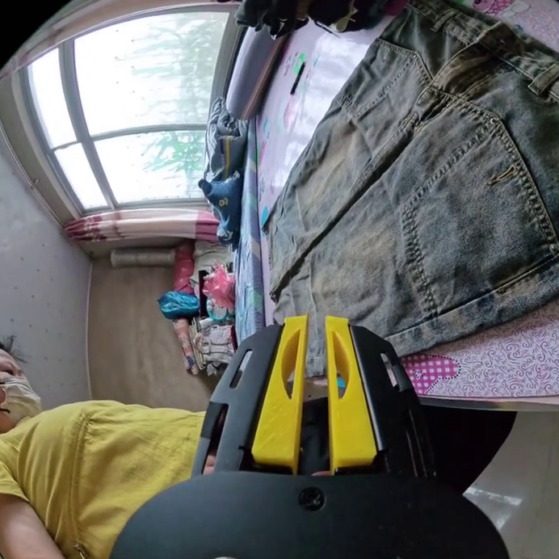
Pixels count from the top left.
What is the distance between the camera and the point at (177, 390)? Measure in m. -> 2.70 metres
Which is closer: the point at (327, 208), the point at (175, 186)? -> the point at (327, 208)
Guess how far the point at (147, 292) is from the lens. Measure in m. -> 2.98 metres
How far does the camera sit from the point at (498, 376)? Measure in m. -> 0.13 metres
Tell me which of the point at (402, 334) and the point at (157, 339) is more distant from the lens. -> the point at (157, 339)
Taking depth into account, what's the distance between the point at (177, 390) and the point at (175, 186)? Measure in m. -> 2.59 metres
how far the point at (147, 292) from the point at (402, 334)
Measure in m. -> 3.41 metres
